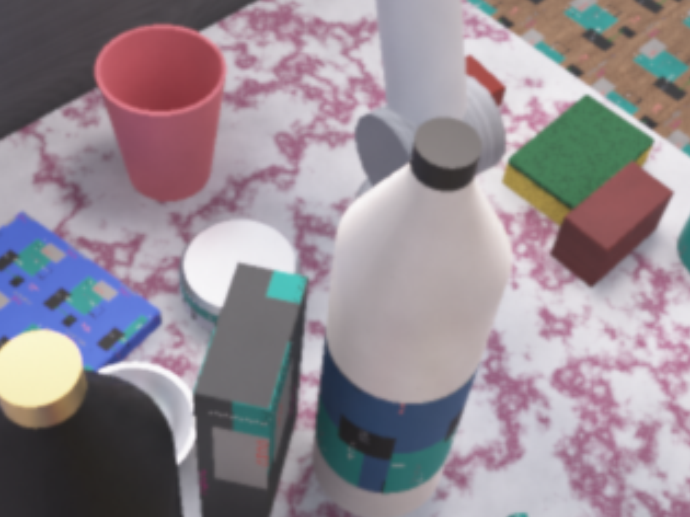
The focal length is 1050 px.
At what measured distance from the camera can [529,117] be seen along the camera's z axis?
90.2 centimetres

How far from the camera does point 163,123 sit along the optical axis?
0.730 m

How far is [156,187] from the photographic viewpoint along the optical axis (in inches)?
31.56

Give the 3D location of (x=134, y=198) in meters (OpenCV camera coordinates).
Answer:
(-0.161, -0.047, 0.819)

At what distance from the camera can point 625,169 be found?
80.7cm

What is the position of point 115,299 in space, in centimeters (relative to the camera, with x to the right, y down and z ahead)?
(-15.9, 2.8, 74.4)

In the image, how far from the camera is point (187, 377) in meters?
0.731

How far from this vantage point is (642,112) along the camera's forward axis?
2.172 meters

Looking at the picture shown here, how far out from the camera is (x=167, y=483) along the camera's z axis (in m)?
0.437

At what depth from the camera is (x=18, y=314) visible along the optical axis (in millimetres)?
732

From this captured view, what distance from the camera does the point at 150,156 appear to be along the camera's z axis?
76.6 centimetres

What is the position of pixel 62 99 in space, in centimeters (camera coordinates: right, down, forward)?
(-23.2, -13.1, 87.8)
